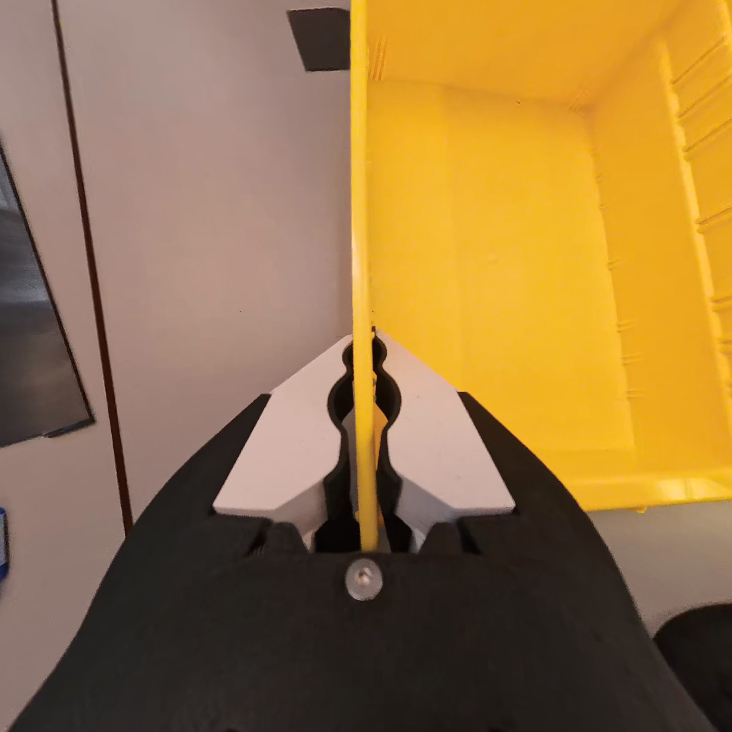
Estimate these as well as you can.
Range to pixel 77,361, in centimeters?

18 cm

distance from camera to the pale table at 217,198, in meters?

0.19 m

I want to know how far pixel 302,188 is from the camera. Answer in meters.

0.20 m

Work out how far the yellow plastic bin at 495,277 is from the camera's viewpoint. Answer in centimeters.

21 cm

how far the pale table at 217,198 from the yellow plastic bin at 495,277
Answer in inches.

7 in

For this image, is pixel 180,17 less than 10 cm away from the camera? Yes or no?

no

